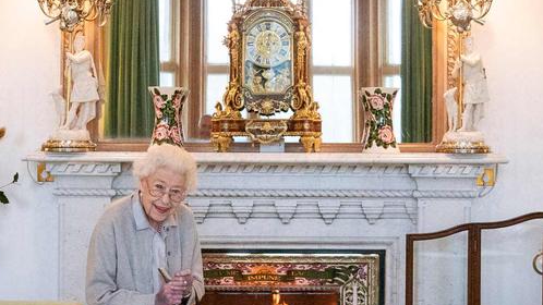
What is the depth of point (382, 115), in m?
5.734
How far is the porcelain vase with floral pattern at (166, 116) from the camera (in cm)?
569.5
